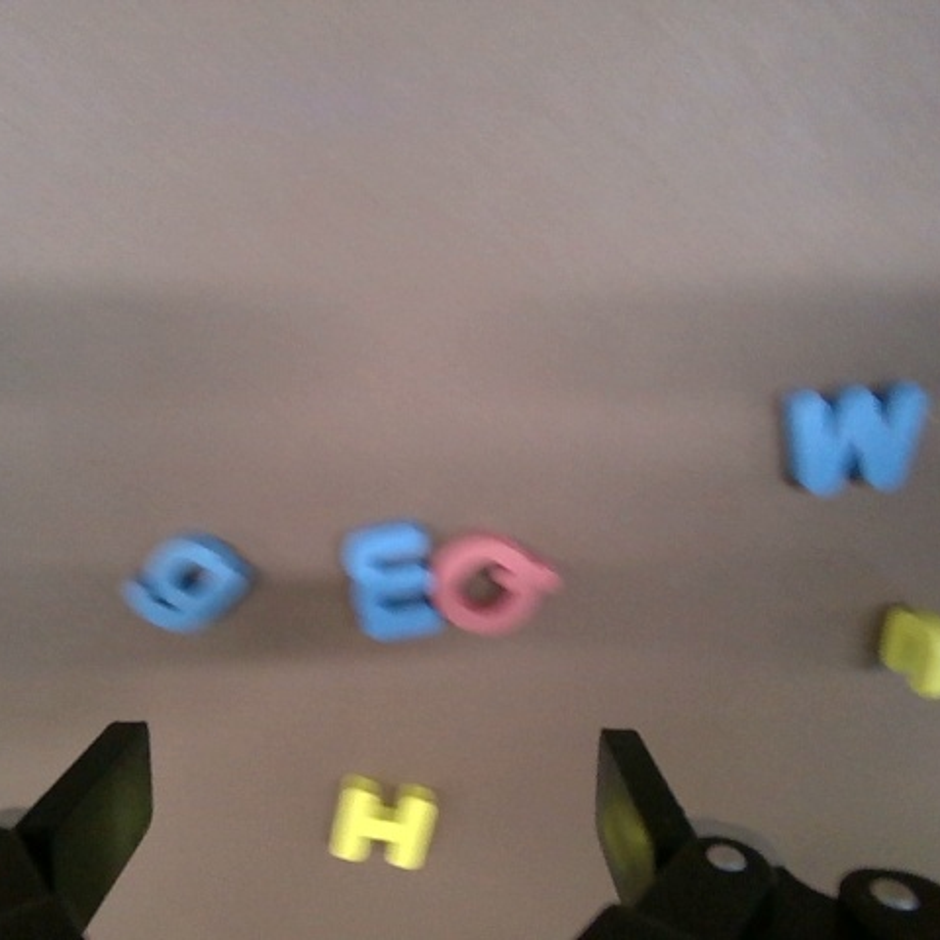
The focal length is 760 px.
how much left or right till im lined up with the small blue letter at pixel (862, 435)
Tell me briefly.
140 mm to the right or so.
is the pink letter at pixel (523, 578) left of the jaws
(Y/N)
N
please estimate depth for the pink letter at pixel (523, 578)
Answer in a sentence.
It's about 238 mm away.
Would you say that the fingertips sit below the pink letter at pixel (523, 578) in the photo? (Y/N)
Y.
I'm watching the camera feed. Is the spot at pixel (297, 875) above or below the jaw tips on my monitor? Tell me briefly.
In the 2D image, the spot at pixel (297, 875) is below the jaw tips.
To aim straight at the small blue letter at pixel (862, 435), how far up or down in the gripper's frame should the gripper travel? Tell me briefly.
Around 69 mm up, I think.
